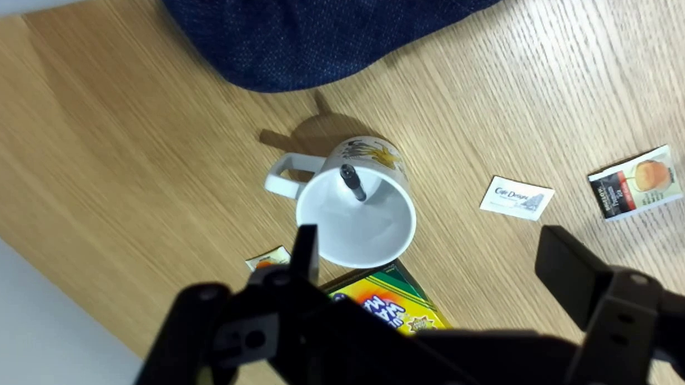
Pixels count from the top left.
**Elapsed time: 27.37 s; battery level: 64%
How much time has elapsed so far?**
27.37 s have elapsed.

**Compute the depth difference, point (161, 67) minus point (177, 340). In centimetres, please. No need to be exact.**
29

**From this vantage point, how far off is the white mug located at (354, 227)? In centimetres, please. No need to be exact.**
38

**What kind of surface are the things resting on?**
A light wooden surface

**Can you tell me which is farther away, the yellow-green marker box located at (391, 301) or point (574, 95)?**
yellow-green marker box located at (391, 301)

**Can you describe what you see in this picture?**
A white mug with a dark pen-like object in it sits on a wooden surface, with a dark blue cloth, a yellow and green box and some small packets around it, and my black gripper is at the bottom of the view.

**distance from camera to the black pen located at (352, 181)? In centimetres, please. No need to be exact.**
31

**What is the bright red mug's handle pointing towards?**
The mug isn't bright red; it's white with a printed design.

